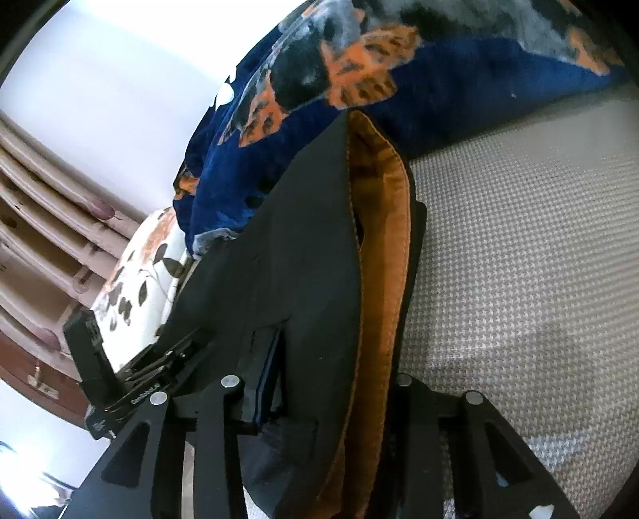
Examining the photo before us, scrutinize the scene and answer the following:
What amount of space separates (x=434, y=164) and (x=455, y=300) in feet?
0.311

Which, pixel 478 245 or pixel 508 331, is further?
pixel 478 245

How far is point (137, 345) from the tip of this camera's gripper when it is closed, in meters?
0.529

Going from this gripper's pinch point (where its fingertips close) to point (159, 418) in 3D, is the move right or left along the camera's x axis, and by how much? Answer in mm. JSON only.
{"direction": "left", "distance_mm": 50}

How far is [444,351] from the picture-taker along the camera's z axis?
8.7 cm

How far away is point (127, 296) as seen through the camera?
49.5 centimetres

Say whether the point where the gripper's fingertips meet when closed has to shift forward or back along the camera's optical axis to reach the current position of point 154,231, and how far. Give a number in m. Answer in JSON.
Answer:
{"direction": "forward", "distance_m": 0.447}

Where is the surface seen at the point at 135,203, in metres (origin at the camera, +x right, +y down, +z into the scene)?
(-0.750, -0.278, 0.781)

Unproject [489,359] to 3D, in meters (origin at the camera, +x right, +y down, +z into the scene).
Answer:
(0.065, 0.033, 0.072)

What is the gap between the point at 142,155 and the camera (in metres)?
0.539

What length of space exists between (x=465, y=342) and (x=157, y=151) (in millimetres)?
760

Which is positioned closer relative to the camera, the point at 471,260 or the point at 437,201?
the point at 471,260

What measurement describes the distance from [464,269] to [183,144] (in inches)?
25.48

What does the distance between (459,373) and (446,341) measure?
0.015 m

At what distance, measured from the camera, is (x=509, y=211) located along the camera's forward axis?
0.089m

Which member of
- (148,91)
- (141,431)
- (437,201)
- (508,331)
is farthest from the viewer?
(148,91)

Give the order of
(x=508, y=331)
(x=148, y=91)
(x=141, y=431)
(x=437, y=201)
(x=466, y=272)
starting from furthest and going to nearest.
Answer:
1. (x=148, y=91)
2. (x=437, y=201)
3. (x=466, y=272)
4. (x=508, y=331)
5. (x=141, y=431)

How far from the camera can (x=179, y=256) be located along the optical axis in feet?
1.604

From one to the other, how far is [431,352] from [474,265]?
0.140 ft

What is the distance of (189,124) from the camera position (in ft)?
1.423

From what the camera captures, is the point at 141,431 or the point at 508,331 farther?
the point at 508,331

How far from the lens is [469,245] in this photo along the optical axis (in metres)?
0.099

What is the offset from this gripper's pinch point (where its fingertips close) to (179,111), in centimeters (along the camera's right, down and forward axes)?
(-31.1, -39.3, 27.3)

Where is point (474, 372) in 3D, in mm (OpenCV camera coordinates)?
(59, 39, 74)

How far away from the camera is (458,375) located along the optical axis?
7.8 cm

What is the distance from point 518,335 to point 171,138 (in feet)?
2.315

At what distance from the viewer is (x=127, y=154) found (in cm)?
53.4
